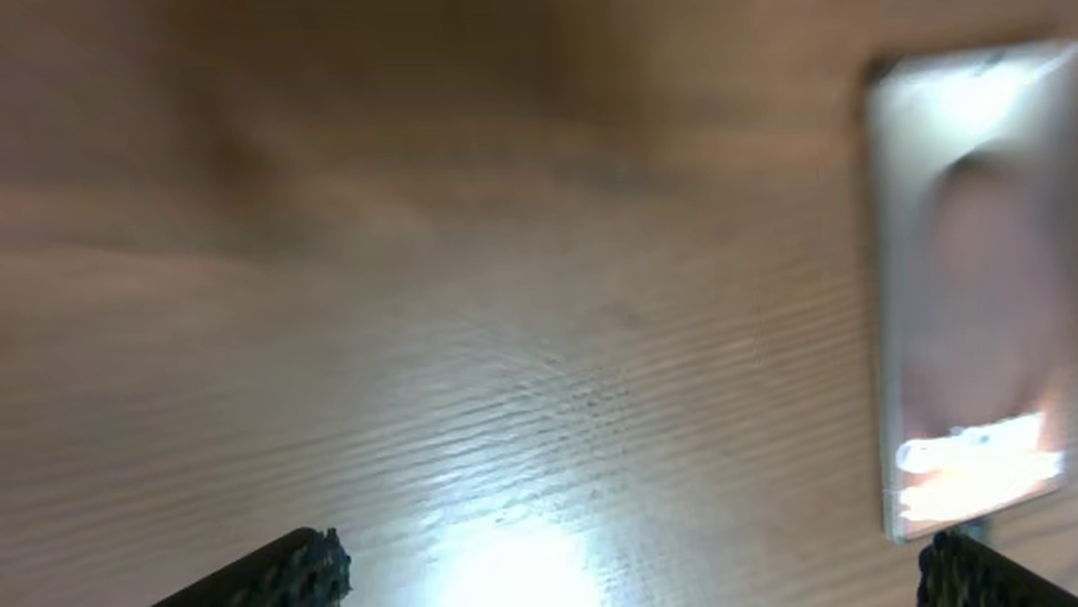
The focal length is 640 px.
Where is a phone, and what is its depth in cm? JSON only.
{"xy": [974, 109], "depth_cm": 20.5}
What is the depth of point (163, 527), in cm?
15.4
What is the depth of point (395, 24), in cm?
14.8
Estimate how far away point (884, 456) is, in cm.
22.4
